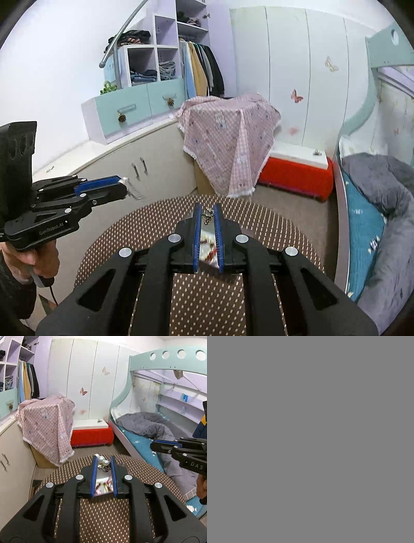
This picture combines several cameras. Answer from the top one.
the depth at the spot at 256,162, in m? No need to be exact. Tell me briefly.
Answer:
The z-distance from the camera to the spot at 256,162 is 1.22 m.
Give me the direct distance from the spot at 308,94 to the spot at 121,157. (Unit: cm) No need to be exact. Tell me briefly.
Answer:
distance from the spot at 308,94 to the spot at 121,157 is roughly 157 cm
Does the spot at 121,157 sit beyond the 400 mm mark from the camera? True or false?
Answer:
True
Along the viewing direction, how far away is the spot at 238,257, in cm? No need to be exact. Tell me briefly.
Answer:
The range from the camera to the spot at 238,257 is 7 cm.
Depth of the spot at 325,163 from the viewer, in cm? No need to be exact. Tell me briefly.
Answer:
Measured from the camera, the spot at 325,163 is 108 cm away.
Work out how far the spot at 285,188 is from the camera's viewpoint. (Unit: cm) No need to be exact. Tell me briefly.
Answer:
In this image, the depth of the spot at 285,188 is roughly 137 cm.
